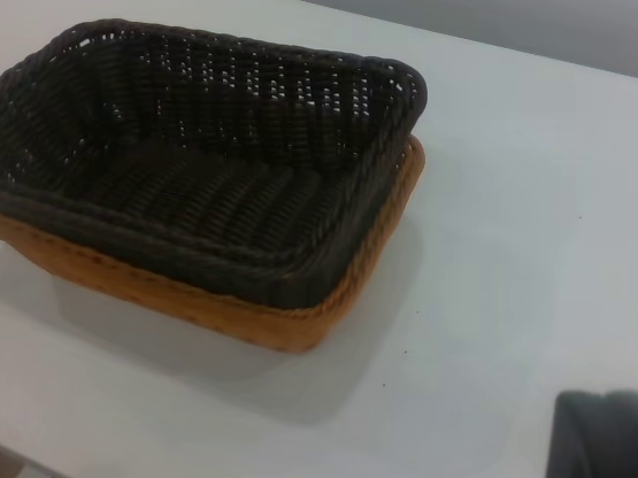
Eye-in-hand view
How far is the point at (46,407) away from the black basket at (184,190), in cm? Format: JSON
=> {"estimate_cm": 19.1}
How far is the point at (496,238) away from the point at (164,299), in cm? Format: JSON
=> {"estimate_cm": 25.1}
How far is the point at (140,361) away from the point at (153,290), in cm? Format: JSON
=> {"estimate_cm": 6.7}
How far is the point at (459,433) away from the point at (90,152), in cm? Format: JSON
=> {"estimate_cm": 35.5}
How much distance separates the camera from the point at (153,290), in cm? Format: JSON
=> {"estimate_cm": 42.3}
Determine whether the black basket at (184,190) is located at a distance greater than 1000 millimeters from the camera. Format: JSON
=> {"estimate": false}
